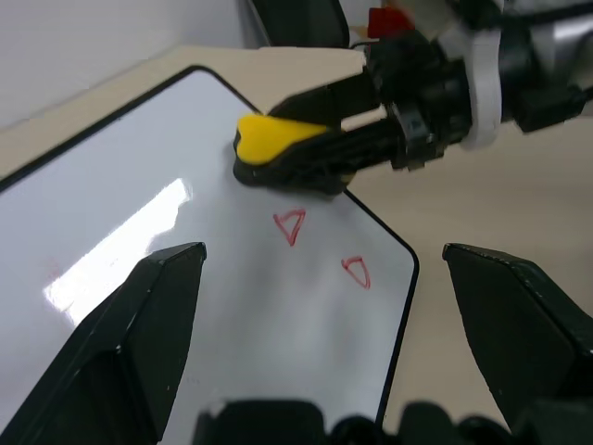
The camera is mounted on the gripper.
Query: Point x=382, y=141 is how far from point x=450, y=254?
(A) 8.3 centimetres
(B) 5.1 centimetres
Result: (A)
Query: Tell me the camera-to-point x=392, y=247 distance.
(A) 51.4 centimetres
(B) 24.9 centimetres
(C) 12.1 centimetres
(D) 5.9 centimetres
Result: (B)
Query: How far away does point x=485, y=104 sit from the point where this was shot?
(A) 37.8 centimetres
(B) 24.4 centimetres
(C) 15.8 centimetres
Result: (C)
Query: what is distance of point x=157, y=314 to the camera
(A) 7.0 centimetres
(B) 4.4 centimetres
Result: (A)
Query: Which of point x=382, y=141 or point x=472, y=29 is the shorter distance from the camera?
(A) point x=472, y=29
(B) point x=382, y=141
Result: (A)
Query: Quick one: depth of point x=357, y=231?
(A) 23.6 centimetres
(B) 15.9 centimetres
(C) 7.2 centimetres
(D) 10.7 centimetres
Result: (A)
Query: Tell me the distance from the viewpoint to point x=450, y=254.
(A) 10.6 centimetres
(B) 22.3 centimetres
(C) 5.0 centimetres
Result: (A)
